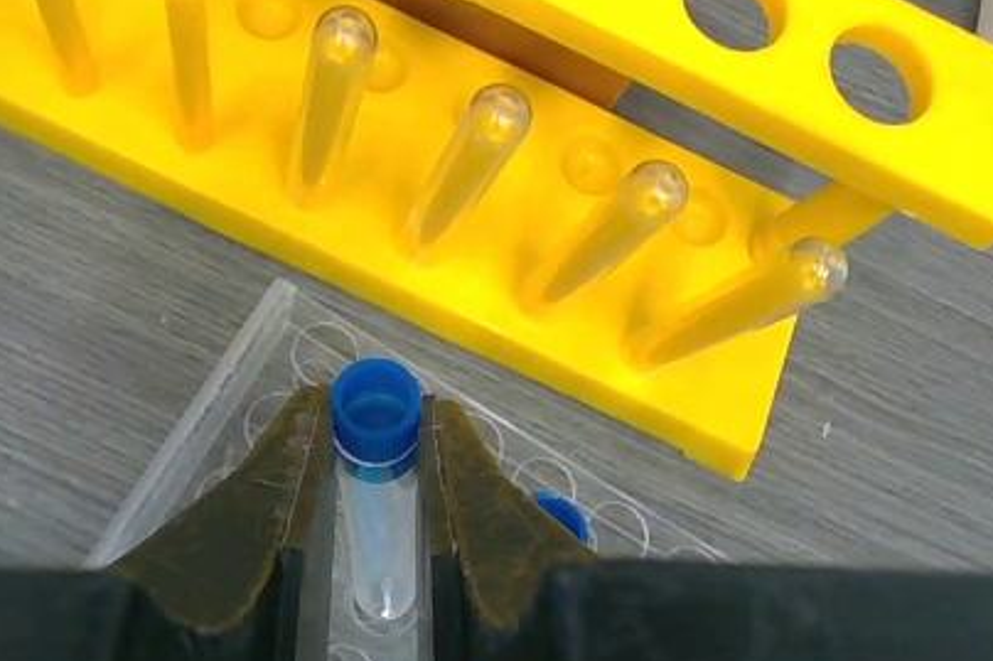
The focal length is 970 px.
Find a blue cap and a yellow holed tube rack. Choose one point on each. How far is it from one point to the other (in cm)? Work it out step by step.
Blue cap: pixel (372, 389), depth: about 14.6 cm
Yellow holed tube rack: pixel (143, 43), depth: about 24.5 cm
Difference in the image plane: about 9.9 cm
Depth difference = 24.5 - 14.6 = 9.9 cm
Distance = sqrt(difference in the image plane^2 + depth difference^2) = sqrt(9.9^2 + 9.9^2) = 14.0 cm
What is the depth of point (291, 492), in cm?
10.1
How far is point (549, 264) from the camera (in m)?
0.22
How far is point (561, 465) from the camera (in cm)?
24.7
